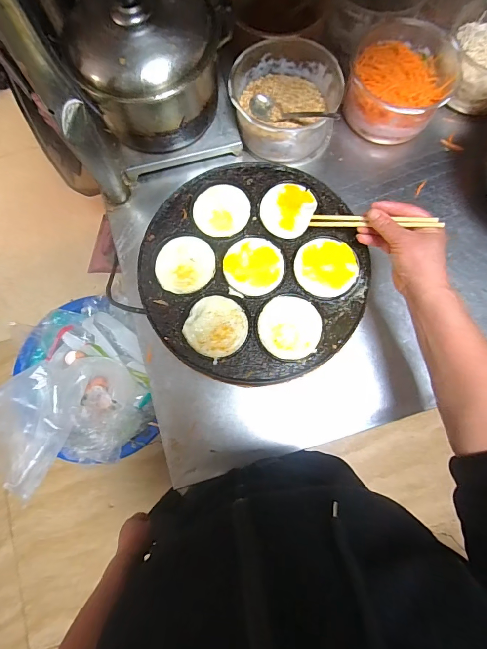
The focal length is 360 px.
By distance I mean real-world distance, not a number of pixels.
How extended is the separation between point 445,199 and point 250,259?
39.2 cm

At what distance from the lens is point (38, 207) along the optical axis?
4.747 ft

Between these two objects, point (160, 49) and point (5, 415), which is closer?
point (160, 49)

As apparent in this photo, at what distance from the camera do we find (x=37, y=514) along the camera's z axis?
1.265 meters

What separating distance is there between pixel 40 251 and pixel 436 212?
140.8 centimetres

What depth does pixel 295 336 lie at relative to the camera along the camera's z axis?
48.2 centimetres

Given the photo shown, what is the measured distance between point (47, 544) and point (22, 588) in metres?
0.152

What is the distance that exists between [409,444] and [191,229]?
109.7cm

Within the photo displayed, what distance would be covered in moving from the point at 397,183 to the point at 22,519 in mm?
1563

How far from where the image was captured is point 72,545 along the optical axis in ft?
4.178

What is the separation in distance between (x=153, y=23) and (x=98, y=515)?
1.416 meters

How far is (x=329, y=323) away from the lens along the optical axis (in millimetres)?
486

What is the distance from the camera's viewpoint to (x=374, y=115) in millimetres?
606

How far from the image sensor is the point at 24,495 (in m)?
0.799

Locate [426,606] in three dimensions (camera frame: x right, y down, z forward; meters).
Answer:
(0.104, 0.159, 0.200)

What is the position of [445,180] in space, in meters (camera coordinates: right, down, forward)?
(0.360, -0.256, 0.632)

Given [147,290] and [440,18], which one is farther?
[440,18]

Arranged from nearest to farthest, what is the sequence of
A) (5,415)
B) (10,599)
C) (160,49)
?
(160,49)
(5,415)
(10,599)

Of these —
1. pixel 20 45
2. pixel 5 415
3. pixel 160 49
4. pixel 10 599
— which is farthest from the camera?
pixel 10 599

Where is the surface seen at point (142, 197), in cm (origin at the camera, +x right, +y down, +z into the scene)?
(-17.9, -22.6, 63.1)

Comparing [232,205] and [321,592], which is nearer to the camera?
[321,592]

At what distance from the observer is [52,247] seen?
56.25 inches

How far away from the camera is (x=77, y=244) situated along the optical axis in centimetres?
143.2
